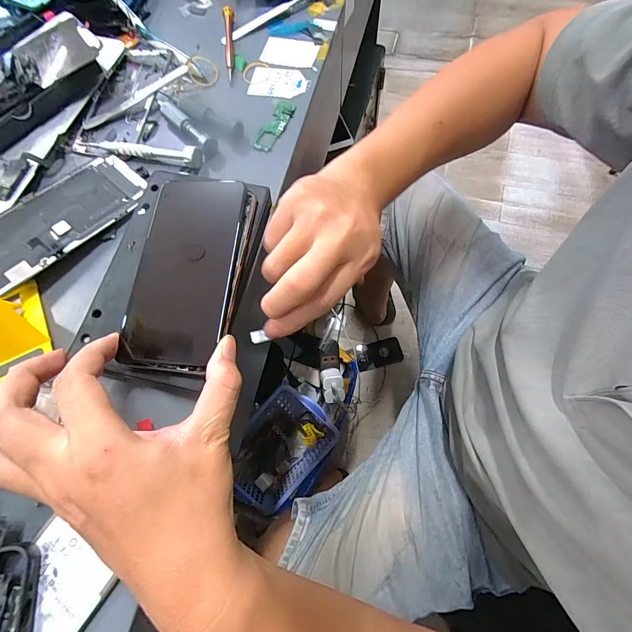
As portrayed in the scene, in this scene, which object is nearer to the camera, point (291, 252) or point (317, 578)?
point (291, 252)

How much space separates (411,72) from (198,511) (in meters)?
1.715

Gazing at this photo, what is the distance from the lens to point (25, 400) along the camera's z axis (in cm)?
18.9

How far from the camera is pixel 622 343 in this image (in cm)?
22.8

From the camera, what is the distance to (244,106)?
1.090ft

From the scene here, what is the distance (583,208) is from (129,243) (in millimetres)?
1322

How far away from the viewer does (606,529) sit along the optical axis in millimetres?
188

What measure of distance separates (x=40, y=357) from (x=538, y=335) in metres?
0.400

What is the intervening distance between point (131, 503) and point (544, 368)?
32.7 centimetres

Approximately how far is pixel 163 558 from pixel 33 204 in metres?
0.310

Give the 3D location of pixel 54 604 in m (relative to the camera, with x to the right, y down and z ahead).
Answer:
(-0.158, 0.175, 0.199)

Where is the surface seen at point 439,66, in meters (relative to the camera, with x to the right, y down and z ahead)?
(0.561, -1.129, 1.484)

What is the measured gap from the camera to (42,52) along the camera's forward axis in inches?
12.99

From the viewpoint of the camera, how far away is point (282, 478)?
0.693 metres

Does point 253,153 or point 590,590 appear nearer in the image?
point 590,590

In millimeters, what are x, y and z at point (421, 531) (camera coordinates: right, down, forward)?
(123, 251, 382)

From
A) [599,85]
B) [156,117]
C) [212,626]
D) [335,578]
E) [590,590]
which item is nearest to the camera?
[212,626]

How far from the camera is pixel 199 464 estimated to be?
18.6 cm

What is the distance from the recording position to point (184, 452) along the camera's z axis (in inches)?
7.30

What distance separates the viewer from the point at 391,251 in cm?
56.7

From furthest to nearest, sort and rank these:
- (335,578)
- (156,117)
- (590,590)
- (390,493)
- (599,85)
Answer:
(390,493) → (335,578) → (156,117) → (599,85) → (590,590)

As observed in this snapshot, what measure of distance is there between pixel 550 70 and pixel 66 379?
1.425ft

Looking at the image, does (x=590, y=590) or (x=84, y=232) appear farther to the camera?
(x=84, y=232)
